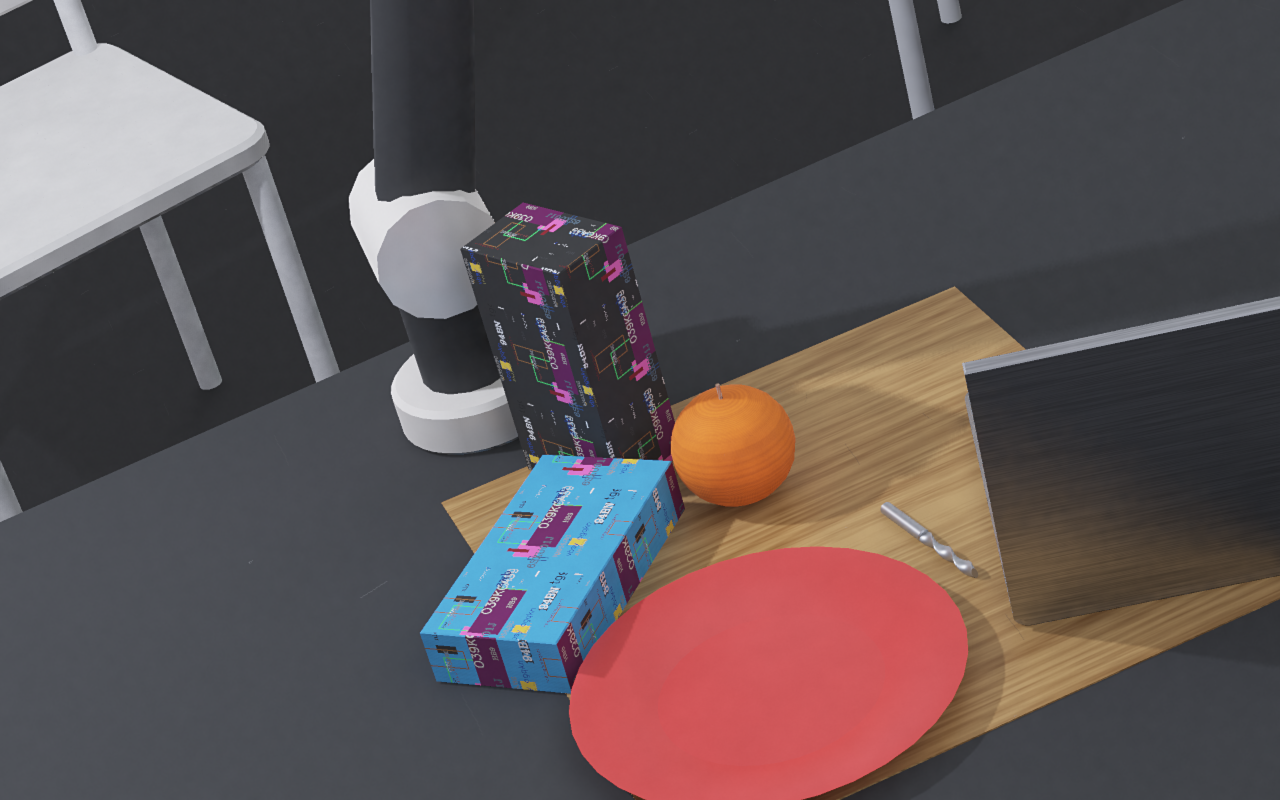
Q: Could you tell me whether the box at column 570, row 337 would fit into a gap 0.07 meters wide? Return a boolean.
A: false
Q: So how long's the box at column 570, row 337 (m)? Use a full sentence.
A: Along its longest axis, the box at column 570, row 337 measures 0.16 meters.
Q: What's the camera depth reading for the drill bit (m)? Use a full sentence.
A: The camera sees the drill bit at a depth of 1.66 meters.
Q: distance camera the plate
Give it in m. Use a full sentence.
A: The plate appears at a camera distance of 1.59 meters.
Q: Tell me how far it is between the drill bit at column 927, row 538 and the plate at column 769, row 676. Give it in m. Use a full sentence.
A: The 3D distance between the drill bit at column 927, row 538 and the plate at column 769, row 676 comes to 0.14 meters.
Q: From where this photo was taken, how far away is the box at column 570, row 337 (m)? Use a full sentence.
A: Seen from the camera, the box at column 570, row 337 lies at a depth of 1.71 meters.
